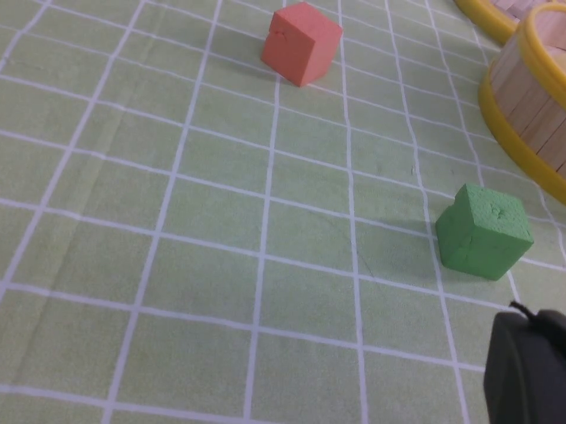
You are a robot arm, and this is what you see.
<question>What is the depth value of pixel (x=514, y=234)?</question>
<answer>0.259 m.</answer>
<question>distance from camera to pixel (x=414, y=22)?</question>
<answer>0.485 m.</answer>
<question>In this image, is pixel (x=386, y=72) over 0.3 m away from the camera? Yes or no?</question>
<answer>Yes.</answer>
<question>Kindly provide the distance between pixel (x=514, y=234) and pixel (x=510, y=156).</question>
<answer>0.135 m.</answer>
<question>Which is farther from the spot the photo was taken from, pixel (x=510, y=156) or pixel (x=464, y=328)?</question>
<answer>Pixel (x=510, y=156).</answer>
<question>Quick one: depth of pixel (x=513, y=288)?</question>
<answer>0.282 m.</answer>
